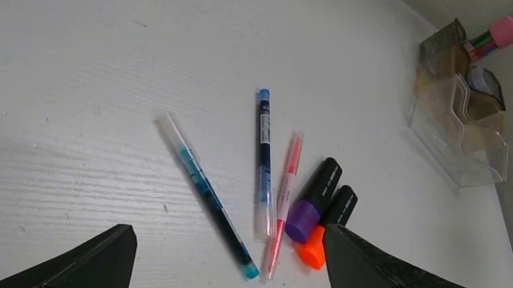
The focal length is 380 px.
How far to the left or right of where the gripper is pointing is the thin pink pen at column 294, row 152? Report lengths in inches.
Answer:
2.2in right.
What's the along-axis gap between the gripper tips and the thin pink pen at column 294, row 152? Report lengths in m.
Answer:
About 0.173m.
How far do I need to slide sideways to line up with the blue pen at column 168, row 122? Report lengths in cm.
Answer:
5.0cm left.
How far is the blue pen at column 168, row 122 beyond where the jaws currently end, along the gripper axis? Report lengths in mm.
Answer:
About 137mm.
